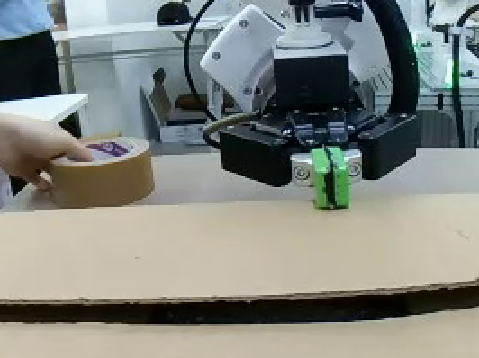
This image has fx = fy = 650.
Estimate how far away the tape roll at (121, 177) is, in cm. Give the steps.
Actual size ≈ 10.6 cm
Edges: (51, 176), (152, 168)
Apparent size = √((152 − 51)² + (176 − 168)²) = 101 px
Depth = focal length × actual size ÷ apparent size = 650 × 10.6 ÷ 101 = 68.2 cm
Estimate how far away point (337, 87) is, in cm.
40.8
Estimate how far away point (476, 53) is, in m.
2.567
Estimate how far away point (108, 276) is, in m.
0.273
